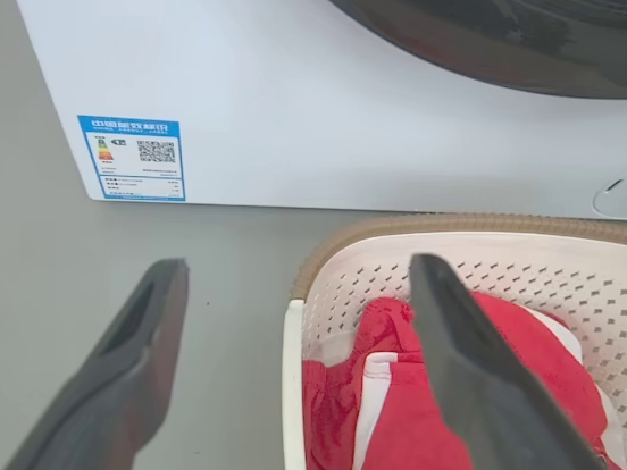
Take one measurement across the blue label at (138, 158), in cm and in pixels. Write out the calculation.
Actual span ≈ 7.2 cm
Opposite edges: (90, 158), (183, 158)
Span in pixels = 183 − 90 = 93 px
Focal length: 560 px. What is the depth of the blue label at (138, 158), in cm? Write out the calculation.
Depth = focal length × actual span ÷ span in pixels = 560 × 7.2 ÷ 93 = 43.4 cm
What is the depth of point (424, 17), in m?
0.283
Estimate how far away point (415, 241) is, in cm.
37.4
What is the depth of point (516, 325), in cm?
41.0
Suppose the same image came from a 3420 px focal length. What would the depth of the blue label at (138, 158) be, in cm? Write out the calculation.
Depth = focal length × actual span ÷ span in pixels = 3420 × 7.2 ÷ 93 = 264.8 cm
